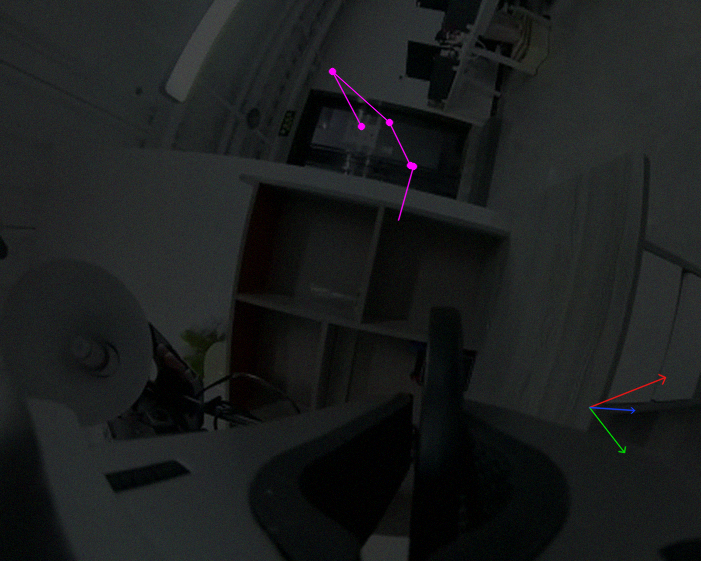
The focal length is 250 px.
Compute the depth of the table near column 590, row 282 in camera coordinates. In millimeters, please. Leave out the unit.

202

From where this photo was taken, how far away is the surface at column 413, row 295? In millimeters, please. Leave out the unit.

621

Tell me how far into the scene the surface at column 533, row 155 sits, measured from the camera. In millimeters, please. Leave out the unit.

1609

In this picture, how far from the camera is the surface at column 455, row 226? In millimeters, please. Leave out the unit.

498

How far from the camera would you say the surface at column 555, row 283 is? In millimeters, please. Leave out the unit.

269

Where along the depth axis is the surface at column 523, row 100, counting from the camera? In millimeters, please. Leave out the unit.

1862

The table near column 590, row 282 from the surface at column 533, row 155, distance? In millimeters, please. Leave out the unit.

2130

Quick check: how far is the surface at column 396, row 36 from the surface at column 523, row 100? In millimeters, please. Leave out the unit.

2211

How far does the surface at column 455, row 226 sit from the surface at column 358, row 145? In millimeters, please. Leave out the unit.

3230

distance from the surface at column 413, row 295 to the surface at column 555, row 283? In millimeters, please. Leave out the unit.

372

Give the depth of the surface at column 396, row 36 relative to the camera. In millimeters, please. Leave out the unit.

2775

